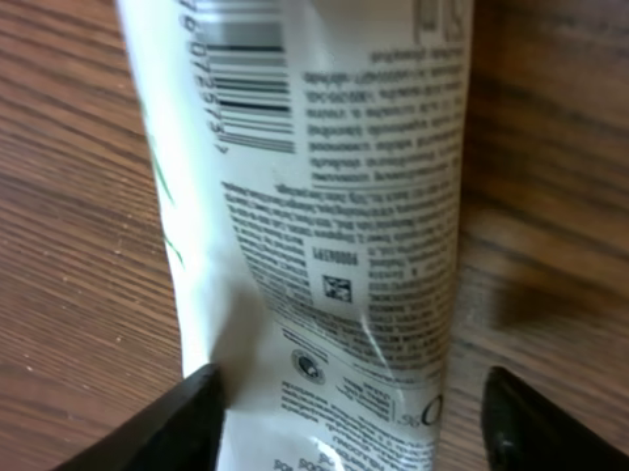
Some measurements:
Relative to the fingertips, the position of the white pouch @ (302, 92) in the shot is higher.
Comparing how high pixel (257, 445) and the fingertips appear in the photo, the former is lower.
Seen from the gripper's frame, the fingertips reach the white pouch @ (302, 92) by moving 0.01 meters left, 0.06 meters up and 0.01 meters back.
